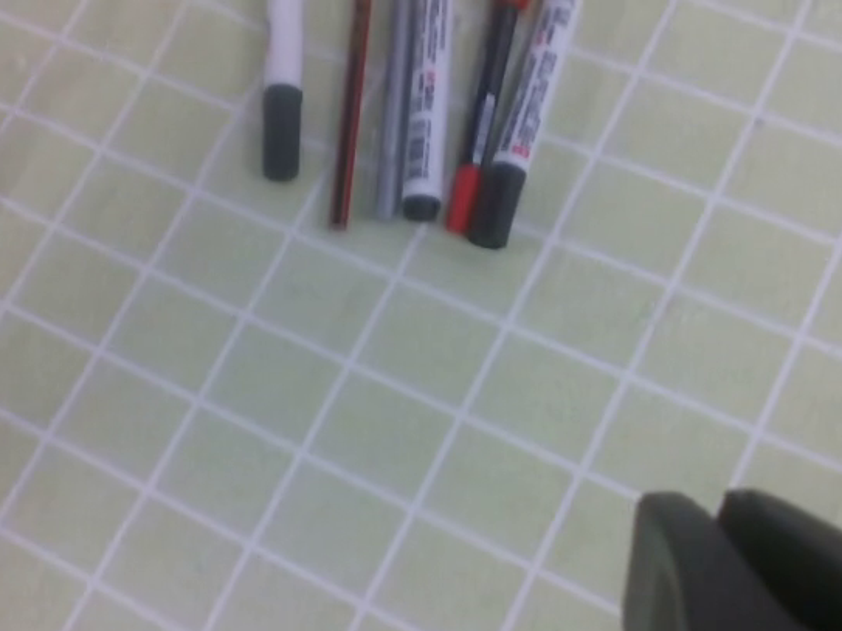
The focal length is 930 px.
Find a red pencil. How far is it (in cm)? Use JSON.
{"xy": [348, 135], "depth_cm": 38.3}
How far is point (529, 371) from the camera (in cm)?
35.2
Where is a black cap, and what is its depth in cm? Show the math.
Pixel: (282, 99)
Edge pixels: (282, 84), (282, 180)
Size in the image = 180 - 84 = 96 px
Actual size ≈ 3.9 cm
Distance = focal length · actual size / size in the image = 930 · 3.9 / 96 = 37.8 cm
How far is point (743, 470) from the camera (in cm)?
33.1
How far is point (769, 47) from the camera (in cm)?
37.1
